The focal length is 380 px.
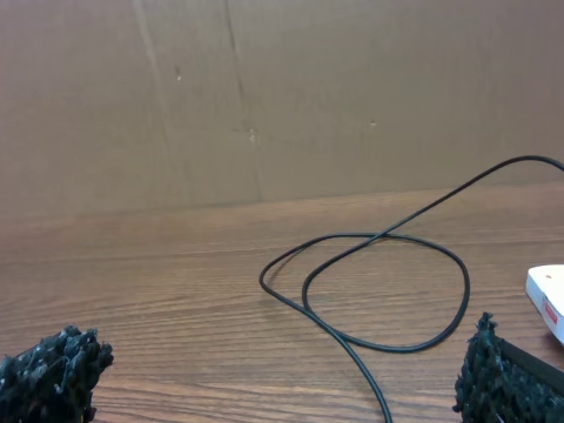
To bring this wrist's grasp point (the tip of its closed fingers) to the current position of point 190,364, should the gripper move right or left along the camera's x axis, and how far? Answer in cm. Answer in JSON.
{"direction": "left", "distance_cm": 8.3}

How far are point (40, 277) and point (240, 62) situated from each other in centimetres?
42.9

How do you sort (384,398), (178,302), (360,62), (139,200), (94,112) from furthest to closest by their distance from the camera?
(139,200)
(94,112)
(360,62)
(178,302)
(384,398)

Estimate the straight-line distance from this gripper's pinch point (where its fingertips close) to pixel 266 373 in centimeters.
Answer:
25.3

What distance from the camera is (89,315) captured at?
1.457 ft

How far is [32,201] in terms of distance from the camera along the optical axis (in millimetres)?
755

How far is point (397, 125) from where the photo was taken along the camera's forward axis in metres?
0.573

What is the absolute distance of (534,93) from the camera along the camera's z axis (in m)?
0.521

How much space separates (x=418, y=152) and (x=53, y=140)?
0.635m

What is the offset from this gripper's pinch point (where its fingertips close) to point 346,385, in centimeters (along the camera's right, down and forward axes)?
(5.1, 10.4, 20.6)

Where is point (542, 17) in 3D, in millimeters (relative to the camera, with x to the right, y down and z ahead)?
(335, -250, 482)

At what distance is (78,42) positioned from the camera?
606 millimetres

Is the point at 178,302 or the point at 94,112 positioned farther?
the point at 94,112

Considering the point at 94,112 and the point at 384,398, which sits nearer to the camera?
the point at 384,398

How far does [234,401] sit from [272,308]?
0.112 metres

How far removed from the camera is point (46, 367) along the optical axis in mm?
75

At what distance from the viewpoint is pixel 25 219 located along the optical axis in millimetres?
778

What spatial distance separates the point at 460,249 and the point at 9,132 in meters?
0.777

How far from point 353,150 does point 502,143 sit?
0.714ft

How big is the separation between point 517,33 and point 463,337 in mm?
413

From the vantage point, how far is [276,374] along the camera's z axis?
1.061 ft

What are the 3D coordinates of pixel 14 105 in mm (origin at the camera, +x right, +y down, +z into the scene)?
(-475, -189, 672)

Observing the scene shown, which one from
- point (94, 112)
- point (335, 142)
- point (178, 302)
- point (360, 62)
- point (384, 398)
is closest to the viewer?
point (384, 398)

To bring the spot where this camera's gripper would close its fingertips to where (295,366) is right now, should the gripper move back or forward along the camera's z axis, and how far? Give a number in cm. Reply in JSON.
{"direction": "forward", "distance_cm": 23.3}

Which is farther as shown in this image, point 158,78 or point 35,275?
point 158,78

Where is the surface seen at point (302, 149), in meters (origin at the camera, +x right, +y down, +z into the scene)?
(0.033, -0.099, 0.615)

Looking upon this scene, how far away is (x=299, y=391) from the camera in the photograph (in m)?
0.304
